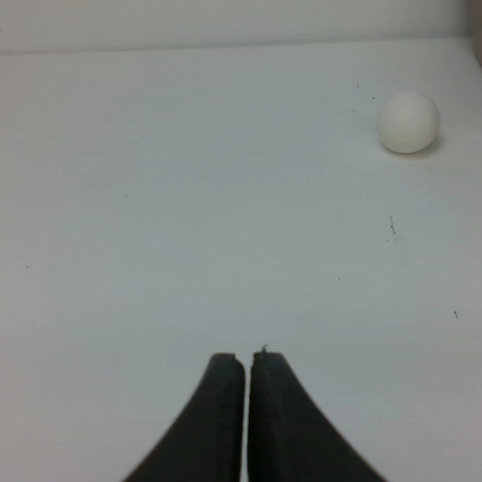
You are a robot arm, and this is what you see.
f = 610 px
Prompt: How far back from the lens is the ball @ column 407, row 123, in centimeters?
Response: 40.0 cm

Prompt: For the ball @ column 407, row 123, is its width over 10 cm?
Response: No

